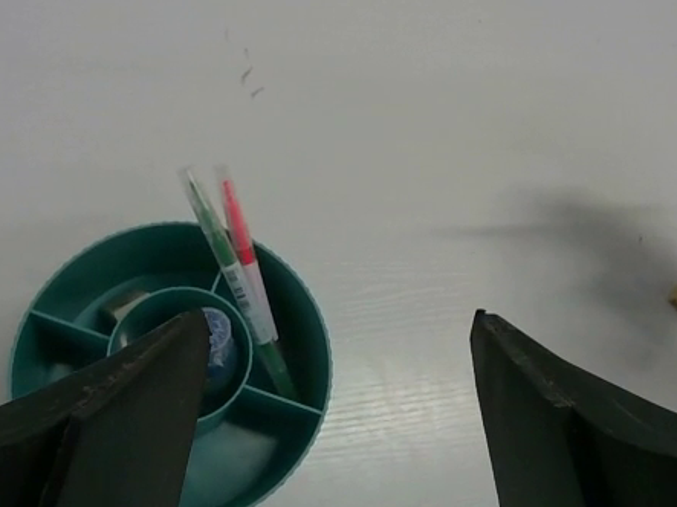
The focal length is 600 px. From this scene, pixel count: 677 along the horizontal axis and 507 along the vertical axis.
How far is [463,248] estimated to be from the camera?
1.486 ft

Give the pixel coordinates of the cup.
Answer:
(271, 472)

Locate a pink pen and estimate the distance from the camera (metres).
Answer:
(249, 264), 0.299 metres

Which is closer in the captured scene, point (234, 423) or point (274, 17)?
point (234, 423)

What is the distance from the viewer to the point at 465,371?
1.373 feet

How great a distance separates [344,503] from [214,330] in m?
0.193

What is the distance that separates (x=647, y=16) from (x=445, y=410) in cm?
48.0

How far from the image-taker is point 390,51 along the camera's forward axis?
0.505 metres

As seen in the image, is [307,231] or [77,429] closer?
[77,429]

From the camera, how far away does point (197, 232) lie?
0.319 m

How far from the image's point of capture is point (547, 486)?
3.52 inches

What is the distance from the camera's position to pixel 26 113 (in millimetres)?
409

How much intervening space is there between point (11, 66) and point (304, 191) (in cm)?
21.8

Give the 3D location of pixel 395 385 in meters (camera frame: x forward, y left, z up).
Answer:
(0.402, -0.038, -0.089)

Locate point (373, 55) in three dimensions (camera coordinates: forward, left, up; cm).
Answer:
(49.8, -3.0, 16.5)

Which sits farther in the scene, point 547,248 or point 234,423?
point 547,248

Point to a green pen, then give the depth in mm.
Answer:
[210,238], 293 mm

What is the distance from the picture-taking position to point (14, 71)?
1.370ft

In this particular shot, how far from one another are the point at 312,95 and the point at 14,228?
230 mm

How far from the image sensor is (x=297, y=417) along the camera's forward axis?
315 mm
